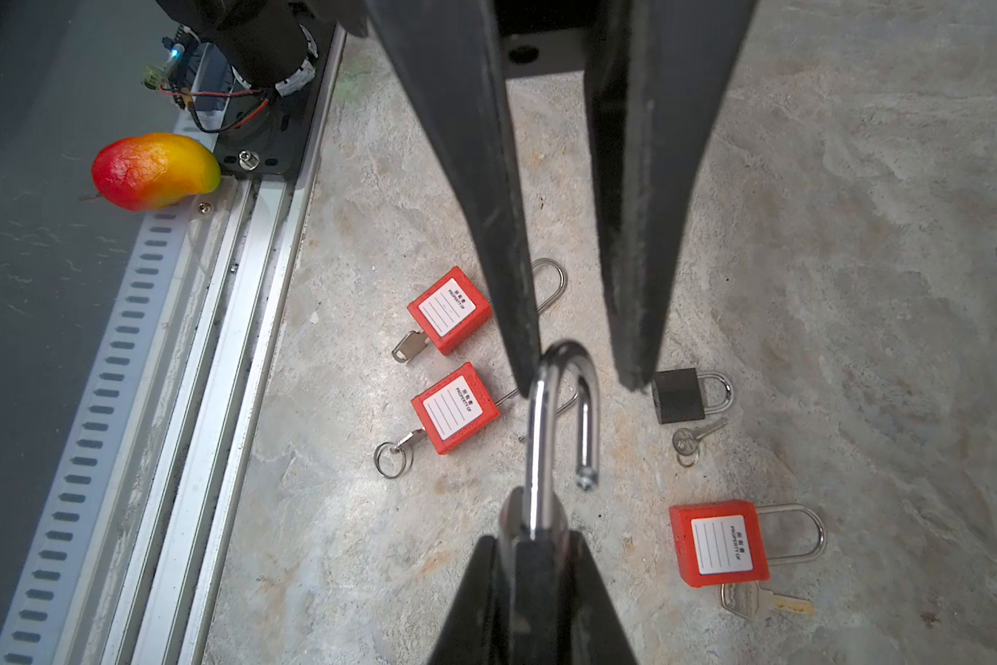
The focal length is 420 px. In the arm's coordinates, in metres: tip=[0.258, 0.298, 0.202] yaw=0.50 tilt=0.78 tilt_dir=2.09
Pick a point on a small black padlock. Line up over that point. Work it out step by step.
Small black padlock: at (676, 396)
Spot straight below the gripper: (514, 559)
Error right in the picture ~ 0.103 m
Error up in the picture ~ 0.058 m
Picture right, in the arm's axes = (cos(yaw), sin(yaw)) = (cos(0.50), sin(0.50)) = (0.878, 0.479)
Picture up, in the arm's axes = (-sin(yaw), cos(yaw)) = (-0.479, 0.878)
Move = error right * picture right + error up * picture up = 0.103 * (0.878, 0.479) + 0.058 * (-0.479, 0.878) = (0.063, 0.100) m
Target = tip + move = (0.258, 0.298) + (0.063, 0.100) = (0.321, 0.398) m
Length of the move = sqrt(0.063**2 + 0.100**2) = 0.118 m
Lined up before moving (within 0.02 m)? 0.118 >= 0.02, so no
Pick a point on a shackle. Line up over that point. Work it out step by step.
Shackle: at (536, 429)
Spot straight below the gripper: (514, 559)
Error right in the picture ~ 0.004 m
Error up in the picture ~ 0.024 m
Picture right, in the arm's axes = (cos(yaw), sin(yaw)) = (cos(0.50), sin(0.50)) = (0.878, 0.479)
Picture up, in the arm's axes = (-sin(yaw), cos(yaw)) = (-0.479, 0.878)
Move = error right * picture right + error up * picture up = 0.004 * (0.878, 0.479) + 0.024 * (-0.479, 0.878) = (-0.008, 0.023) m
Target = tip + move = (0.258, 0.298) + (-0.008, 0.023) = (0.250, 0.321) m
Length of the move = sqrt((-0.008)**2 + 0.023**2) = 0.024 m
Lined up before moving (within 0.02 m)? 0.024 >= 0.02, so no
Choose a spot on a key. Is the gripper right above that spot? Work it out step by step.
Key: at (408, 344)
Spot straight below the gripper: (514, 559)
Error right in the picture ~ -0.076 m
Error up in the picture ~ 0.092 m
Picture right, in the arm's axes = (cos(yaw), sin(yaw)) = (cos(0.50), sin(0.50)) = (0.878, 0.479)
Picture up, in the arm's axes = (-sin(yaw), cos(yaw)) = (-0.479, 0.878)
Move = error right * picture right + error up * picture up = -0.076 * (0.878, 0.479) + 0.092 * (-0.479, 0.878) = (-0.111, 0.044) m
Target = tip + move = (0.258, 0.298) + (-0.111, 0.044) = (0.147, 0.342) m
Length of the move = sqrt((-0.111)**2 + 0.044**2) = 0.119 m
Lined up (within 0.02 m)? 0.119 >= 0.02, so no
